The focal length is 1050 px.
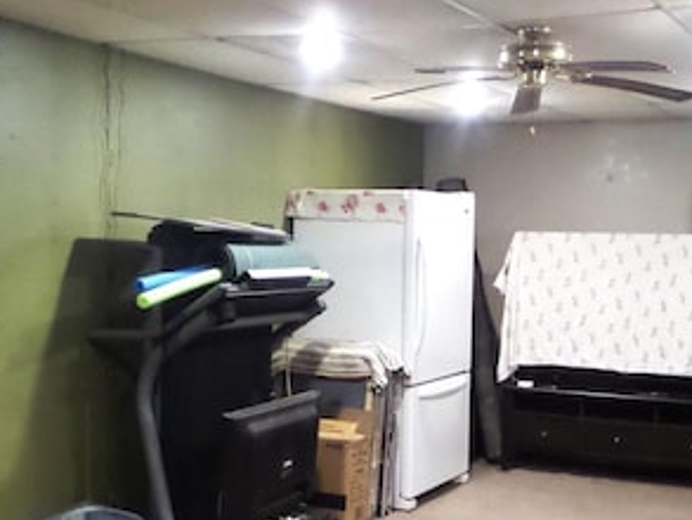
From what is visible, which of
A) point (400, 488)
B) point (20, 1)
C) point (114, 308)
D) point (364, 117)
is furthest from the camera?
point (364, 117)

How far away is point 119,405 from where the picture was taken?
14.6 ft

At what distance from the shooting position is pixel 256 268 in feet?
13.8

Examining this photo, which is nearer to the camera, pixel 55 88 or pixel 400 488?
pixel 55 88

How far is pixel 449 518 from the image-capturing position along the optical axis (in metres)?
5.10

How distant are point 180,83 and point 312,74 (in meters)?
0.60

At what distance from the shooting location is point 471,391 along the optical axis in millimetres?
6290

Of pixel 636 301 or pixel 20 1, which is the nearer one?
pixel 20 1

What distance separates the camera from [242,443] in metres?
4.04

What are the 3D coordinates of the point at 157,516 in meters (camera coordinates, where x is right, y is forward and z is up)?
(-0.74, 4.11, -1.01)

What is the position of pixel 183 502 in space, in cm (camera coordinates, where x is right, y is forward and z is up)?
(-66, 429, -99)

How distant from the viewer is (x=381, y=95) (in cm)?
548

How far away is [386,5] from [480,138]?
3.52 metres

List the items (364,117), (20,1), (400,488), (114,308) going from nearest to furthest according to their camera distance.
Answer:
(20,1) < (114,308) < (400,488) < (364,117)

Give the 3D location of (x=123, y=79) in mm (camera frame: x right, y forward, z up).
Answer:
(-922, 4485, 751)

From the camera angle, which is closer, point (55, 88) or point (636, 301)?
point (55, 88)

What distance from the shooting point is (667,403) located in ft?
18.9

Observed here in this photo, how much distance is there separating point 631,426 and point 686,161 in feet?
5.39

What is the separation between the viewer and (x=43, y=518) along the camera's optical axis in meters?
4.10

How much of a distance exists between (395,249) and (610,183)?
184 centimetres

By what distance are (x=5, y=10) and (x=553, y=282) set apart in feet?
11.6

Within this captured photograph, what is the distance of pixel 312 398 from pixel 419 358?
3.09ft

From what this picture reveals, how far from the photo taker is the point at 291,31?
12.8ft
